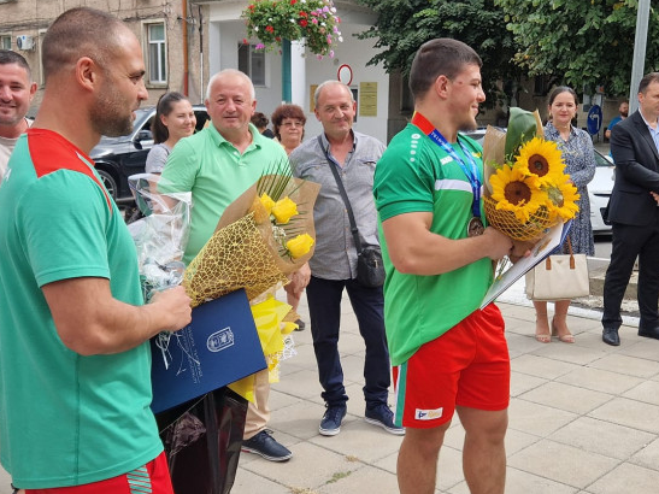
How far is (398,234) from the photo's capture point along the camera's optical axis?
2.66m

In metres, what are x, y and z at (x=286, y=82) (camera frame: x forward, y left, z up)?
(12.85, 0.74, 2.81)

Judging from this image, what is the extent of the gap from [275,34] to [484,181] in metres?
10.8

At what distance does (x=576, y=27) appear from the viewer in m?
14.7

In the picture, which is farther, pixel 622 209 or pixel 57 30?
pixel 622 209

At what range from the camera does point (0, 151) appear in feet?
11.8

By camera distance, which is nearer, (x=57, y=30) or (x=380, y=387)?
(x=57, y=30)

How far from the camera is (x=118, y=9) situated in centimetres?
2529

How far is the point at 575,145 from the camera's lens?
612 cm

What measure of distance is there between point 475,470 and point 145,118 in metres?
12.6

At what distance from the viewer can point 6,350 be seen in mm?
1863

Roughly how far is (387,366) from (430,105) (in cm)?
219

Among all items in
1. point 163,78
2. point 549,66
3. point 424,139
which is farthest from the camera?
point 163,78

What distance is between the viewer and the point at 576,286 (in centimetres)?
593

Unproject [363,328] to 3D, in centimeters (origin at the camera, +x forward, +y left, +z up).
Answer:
(463, -21, -50)

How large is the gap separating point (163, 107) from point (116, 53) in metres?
3.31

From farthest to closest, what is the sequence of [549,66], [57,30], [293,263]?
[549,66] > [293,263] > [57,30]

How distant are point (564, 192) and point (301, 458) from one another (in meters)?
2.25

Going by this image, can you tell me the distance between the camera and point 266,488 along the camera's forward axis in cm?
378

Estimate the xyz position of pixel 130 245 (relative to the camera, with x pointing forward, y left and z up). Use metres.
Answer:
(1.88, 0.49, 0.00)

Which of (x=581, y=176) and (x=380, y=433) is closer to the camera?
(x=380, y=433)

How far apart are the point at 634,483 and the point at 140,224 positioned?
287 cm

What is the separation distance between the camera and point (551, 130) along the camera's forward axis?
243 inches
